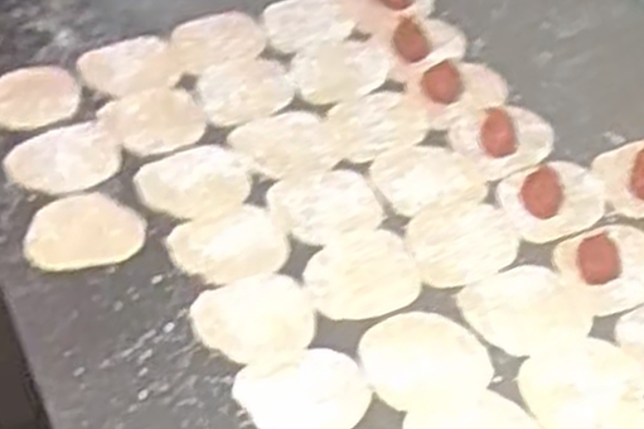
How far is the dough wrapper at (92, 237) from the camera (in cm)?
71.0
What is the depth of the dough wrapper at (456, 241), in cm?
71.8
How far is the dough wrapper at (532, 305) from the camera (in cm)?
68.2
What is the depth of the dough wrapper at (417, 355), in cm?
65.1
